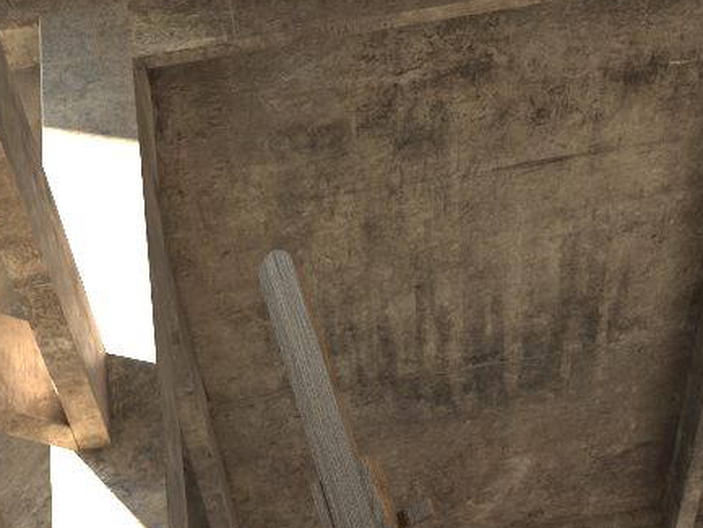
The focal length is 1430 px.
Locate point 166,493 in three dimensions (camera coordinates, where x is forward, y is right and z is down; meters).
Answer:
(7.35, -0.96, 1.17)

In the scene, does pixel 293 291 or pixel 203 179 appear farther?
pixel 203 179

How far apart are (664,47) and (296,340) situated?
9920mm

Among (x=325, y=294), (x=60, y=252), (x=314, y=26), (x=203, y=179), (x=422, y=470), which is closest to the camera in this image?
(x=60, y=252)

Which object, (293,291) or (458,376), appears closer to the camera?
(293,291)

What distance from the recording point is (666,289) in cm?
1299

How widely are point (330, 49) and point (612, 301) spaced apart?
3867mm

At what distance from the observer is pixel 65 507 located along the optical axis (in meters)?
7.34

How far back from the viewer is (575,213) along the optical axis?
12146mm

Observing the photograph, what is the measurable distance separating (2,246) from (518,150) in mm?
5884

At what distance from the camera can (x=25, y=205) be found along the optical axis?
635 centimetres

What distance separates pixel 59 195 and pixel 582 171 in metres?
4.63

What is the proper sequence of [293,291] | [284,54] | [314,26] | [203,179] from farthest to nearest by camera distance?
[203,179] > [284,54] > [314,26] > [293,291]

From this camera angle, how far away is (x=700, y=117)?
1159 centimetres

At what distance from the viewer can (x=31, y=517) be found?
11.9 meters

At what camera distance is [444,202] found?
1185cm

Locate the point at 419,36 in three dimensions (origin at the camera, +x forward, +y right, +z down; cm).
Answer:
(1068, 47, -155)

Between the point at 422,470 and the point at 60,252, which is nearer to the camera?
the point at 60,252

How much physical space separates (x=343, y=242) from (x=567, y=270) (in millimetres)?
2029

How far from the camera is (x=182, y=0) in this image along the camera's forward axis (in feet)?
33.0

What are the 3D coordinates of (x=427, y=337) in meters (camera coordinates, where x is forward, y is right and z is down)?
(13.00, 0.68, 0.65)

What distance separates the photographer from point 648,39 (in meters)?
11.0

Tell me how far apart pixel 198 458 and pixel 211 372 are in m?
0.79
